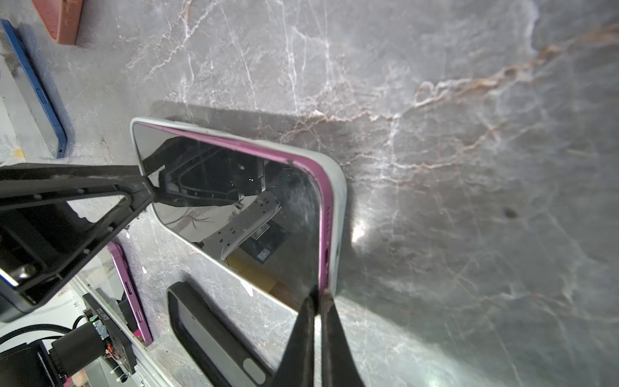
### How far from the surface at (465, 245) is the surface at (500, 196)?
1.8 centimeters

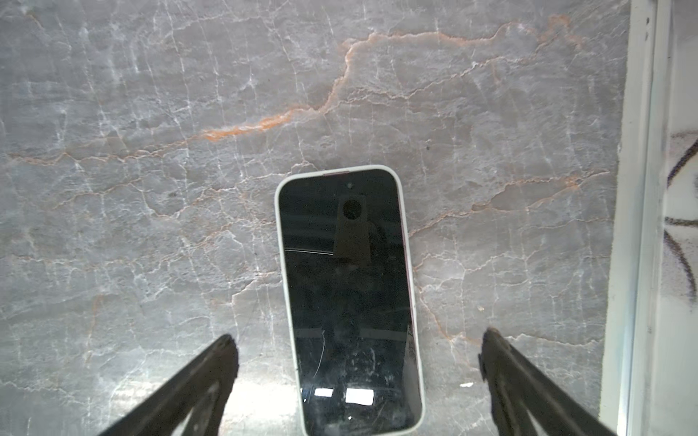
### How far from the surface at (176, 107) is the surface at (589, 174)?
26.7 centimeters

